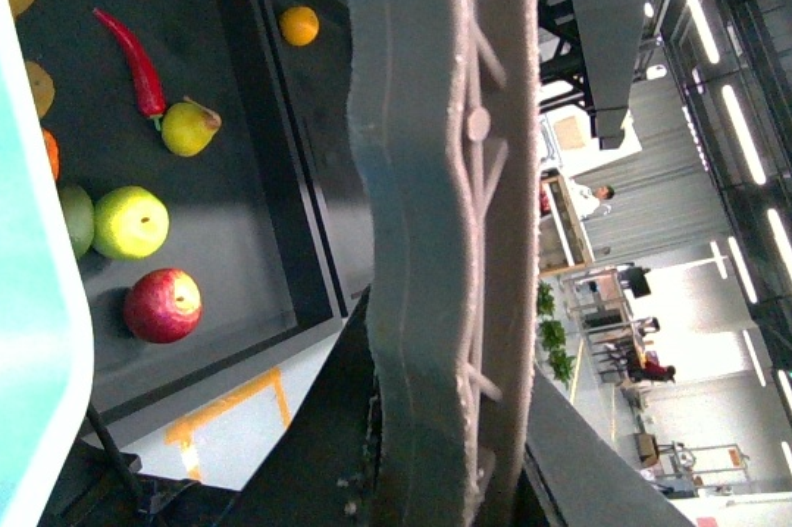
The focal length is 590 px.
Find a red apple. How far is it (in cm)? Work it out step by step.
Pixel: (162, 310)
Opposite edges: (124, 306), (202, 306)
Span in pixels = 202 − 124 = 78 px
Real span ≈ 8.1 cm
Depth = focal length × real span / span in pixels = 590 × 8.1 / 78 = 61.3 cm
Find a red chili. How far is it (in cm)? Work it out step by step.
Pixel: (149, 93)
Opposite edges: (112, 16), (160, 118)
Span in pixels = √((160 − 112)² + (118 − 16)²) = 113 px
Real span ≈ 13.9 cm
Depth = focal length × real span / span in pixels = 590 × 13.9 / 113 = 72.6 cm
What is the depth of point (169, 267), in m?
0.652
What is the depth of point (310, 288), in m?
0.953
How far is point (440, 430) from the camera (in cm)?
6.3
